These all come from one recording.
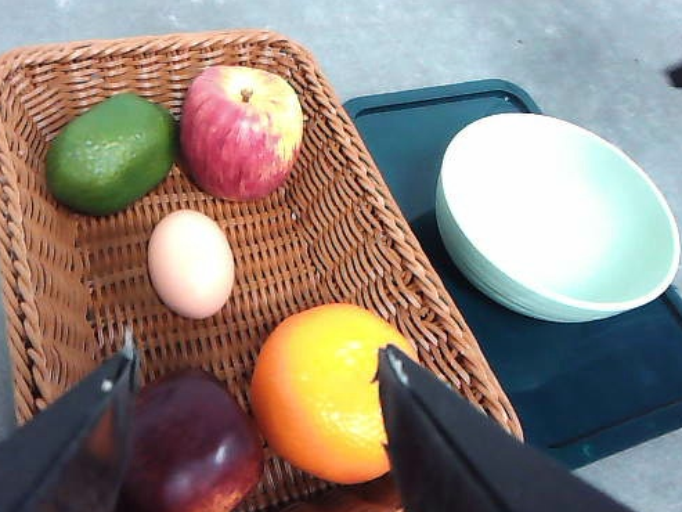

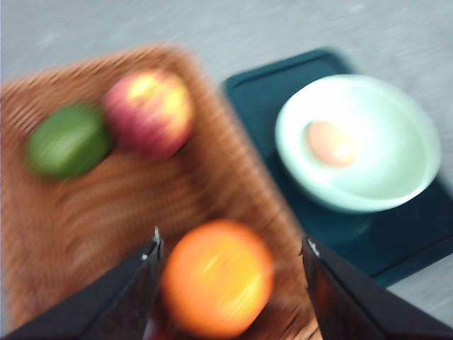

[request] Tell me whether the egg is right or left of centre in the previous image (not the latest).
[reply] Left
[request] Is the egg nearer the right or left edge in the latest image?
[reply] Right
